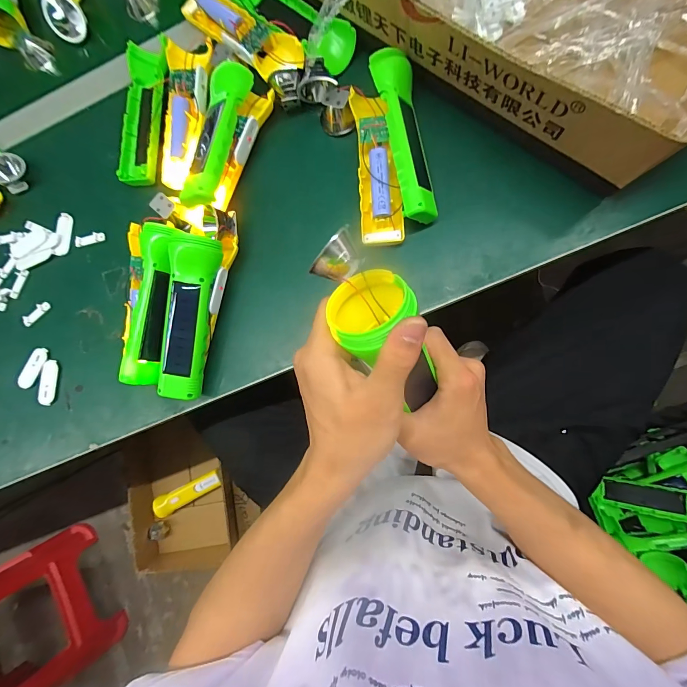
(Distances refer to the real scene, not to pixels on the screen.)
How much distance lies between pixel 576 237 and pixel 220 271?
35.2cm

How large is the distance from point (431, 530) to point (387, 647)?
0.385 feet

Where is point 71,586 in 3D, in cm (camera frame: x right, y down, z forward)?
(-89.3, 79.8, 110.7)

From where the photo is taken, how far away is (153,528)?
827 millimetres

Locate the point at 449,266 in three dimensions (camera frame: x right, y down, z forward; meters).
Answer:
(0.107, -0.078, 0.342)

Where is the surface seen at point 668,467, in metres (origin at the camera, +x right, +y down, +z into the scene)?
(0.494, 0.188, 0.512)

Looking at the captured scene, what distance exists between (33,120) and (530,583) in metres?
0.771

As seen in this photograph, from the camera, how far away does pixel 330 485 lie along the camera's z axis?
0.219m

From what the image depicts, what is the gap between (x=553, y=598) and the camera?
25.2 cm

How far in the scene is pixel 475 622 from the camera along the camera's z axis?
0.219 meters

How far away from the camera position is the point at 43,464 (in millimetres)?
387

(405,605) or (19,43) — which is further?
(19,43)

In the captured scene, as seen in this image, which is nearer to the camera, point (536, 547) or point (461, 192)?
point (536, 547)

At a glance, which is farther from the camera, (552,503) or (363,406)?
(552,503)

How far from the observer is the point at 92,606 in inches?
44.17

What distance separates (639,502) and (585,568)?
0.365 metres

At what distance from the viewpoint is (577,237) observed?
326 mm

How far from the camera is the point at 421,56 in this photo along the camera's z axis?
0.321 m

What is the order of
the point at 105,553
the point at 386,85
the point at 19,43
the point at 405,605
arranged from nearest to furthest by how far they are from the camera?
1. the point at 405,605
2. the point at 386,85
3. the point at 19,43
4. the point at 105,553

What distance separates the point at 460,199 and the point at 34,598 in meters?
1.893

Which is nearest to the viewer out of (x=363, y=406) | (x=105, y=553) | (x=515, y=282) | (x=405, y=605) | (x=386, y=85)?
(x=363, y=406)

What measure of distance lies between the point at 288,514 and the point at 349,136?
1.226 feet

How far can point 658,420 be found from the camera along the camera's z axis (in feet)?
2.069
